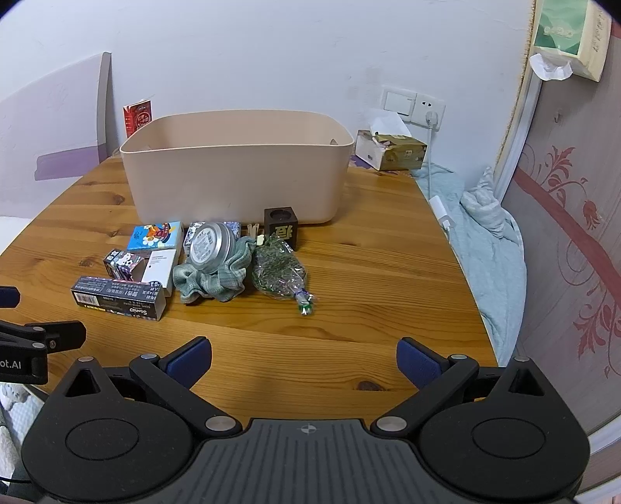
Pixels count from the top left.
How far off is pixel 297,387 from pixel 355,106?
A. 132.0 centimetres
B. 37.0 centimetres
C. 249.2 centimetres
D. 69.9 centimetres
D
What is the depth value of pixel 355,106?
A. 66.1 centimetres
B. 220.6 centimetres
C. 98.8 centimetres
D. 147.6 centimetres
A
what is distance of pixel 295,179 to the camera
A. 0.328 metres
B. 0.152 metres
A
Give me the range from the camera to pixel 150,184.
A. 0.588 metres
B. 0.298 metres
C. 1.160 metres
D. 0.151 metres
B
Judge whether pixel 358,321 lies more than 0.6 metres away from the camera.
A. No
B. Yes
A
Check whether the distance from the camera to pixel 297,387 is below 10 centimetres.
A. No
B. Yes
A
